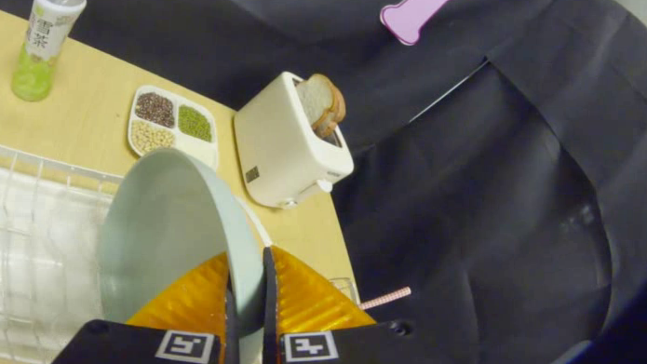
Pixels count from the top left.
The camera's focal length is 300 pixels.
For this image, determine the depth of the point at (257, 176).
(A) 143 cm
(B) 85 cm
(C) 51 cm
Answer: C
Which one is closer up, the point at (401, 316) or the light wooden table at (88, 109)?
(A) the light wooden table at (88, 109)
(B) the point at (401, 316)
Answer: A
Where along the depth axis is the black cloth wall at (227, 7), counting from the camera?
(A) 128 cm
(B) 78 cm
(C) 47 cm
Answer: C
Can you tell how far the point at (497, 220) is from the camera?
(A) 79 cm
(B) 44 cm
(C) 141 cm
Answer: A
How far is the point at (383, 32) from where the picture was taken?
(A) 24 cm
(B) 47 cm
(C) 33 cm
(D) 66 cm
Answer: D
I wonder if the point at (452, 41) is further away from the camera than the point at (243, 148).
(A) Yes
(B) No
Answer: A
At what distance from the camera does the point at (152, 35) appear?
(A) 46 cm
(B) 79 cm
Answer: A
